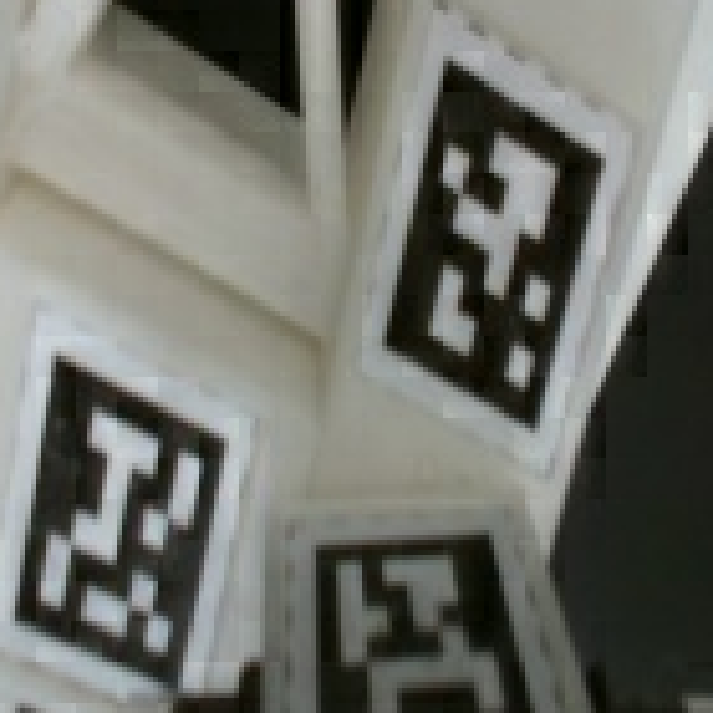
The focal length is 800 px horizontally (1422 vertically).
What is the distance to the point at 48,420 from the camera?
0.278 feet

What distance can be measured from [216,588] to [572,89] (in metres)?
0.049

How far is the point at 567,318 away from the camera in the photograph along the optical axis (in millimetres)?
86

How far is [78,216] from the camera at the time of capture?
0.087 m

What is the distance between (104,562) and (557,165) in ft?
0.178

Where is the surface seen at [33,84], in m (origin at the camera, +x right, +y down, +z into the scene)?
(-0.034, -0.016, 0.084)

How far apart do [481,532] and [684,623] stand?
0.116m

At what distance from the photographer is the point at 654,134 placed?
8.4 cm

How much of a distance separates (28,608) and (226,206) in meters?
0.033

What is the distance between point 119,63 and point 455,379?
43 millimetres

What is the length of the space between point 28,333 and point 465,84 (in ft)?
0.154

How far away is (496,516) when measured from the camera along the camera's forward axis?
85 mm

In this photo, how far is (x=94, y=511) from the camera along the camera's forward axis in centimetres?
8.7

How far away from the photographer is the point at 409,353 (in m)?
0.086

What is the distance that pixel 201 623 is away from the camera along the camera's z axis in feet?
0.299

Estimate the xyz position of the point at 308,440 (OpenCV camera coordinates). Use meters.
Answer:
(-0.005, 0.005, 0.088)

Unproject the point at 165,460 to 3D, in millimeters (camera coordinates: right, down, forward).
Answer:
(-20, 6, 87)

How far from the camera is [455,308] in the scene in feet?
0.280
